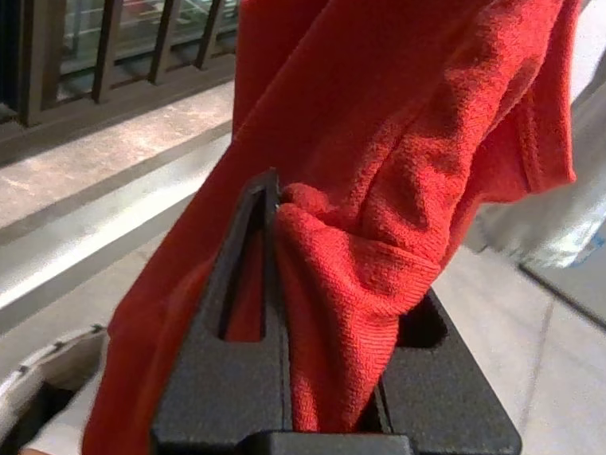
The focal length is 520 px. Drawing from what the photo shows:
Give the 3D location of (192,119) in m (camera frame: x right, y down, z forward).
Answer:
(-0.203, -0.196, 0.926)

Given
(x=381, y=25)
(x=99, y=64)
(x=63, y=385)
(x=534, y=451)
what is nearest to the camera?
(x=381, y=25)

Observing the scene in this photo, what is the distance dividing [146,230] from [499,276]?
0.941 m

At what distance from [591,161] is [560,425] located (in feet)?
2.383

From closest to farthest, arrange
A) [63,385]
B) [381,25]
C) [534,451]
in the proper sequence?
[381,25]
[63,385]
[534,451]

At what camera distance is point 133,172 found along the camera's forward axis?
0.794 metres

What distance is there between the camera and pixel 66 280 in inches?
33.58

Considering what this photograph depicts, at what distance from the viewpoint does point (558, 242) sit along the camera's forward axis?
0.703 metres

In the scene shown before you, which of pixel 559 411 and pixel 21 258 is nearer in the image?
pixel 21 258

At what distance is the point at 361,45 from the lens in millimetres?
144

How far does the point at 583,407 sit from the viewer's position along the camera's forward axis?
3.934ft

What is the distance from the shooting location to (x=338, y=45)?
14.6 cm

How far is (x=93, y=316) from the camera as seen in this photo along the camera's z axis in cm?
88.7

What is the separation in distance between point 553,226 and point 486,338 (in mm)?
610

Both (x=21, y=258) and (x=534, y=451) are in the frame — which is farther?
(x=534, y=451)

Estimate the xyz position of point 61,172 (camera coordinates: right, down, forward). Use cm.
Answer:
(-34.5, -7.8, 70.9)

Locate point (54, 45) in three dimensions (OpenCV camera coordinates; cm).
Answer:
(-33.8, -24.8, 66.9)

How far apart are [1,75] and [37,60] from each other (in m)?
0.076

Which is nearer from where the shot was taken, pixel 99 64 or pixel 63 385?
pixel 63 385

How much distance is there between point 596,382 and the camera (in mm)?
1277

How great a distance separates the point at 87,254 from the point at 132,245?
122 mm

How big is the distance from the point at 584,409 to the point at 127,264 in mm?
1035

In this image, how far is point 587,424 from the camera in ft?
3.833
